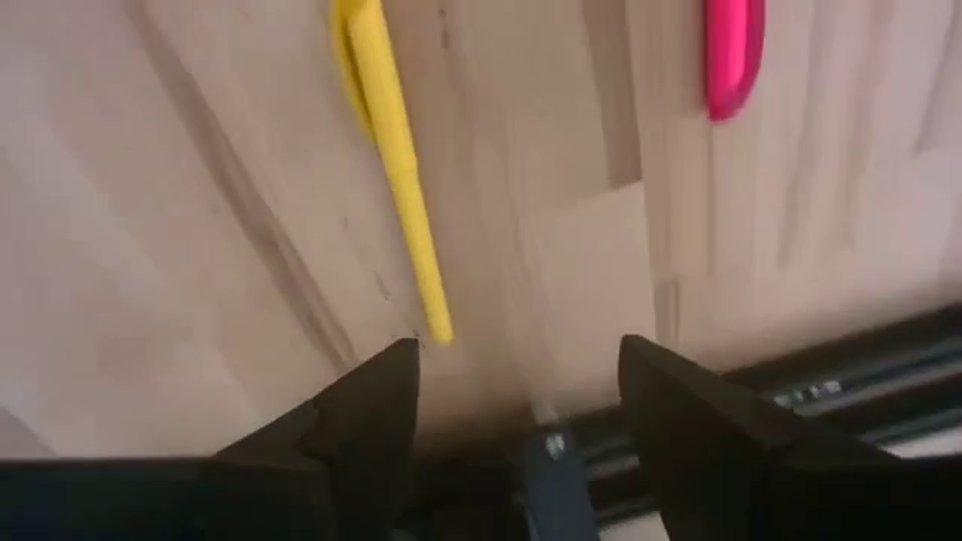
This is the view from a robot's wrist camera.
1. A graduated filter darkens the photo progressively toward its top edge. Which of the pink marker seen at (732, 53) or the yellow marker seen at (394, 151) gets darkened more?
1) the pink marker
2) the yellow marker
1) the pink marker
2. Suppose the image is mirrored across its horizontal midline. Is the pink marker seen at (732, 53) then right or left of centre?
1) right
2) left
1) right
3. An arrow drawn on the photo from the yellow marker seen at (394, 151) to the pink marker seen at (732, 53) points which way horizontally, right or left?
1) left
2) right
2) right
